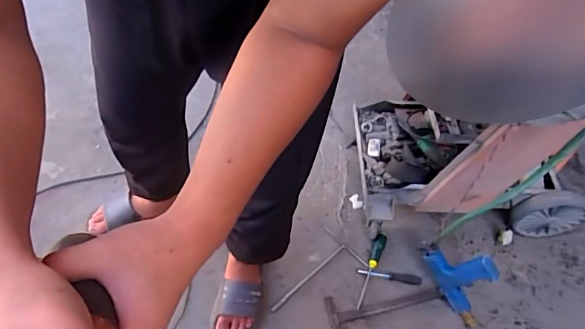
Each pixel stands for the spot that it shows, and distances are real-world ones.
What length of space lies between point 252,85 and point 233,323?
0.795 metres

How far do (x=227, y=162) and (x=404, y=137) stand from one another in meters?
1.014

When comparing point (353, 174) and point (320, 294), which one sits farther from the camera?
point (353, 174)

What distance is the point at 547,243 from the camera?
1.290 metres

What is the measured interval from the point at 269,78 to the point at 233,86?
3.5 cm

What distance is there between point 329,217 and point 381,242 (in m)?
0.162

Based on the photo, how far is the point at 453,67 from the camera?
1.111 m

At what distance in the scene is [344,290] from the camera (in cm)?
117.4

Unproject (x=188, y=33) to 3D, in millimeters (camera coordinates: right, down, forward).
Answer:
(-142, -178, 607)

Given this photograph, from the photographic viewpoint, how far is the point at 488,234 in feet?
4.259

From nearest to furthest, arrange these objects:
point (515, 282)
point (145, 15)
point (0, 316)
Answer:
point (0, 316), point (145, 15), point (515, 282)

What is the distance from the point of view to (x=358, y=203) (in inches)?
52.17

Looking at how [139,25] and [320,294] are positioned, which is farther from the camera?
[320,294]

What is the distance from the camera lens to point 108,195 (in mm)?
1239

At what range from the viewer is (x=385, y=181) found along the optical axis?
1.255 m

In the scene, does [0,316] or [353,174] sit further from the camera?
[353,174]

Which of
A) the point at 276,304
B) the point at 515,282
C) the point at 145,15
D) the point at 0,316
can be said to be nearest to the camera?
the point at 0,316

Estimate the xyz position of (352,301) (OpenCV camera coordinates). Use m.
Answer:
(0.153, 0.355, 1.157)

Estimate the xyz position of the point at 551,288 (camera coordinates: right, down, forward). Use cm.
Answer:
(68.8, 33.0, 120.9)

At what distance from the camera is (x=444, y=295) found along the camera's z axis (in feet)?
3.809

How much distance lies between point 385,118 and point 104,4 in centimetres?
91.4

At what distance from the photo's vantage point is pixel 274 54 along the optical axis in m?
0.409

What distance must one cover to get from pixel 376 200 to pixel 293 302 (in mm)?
350
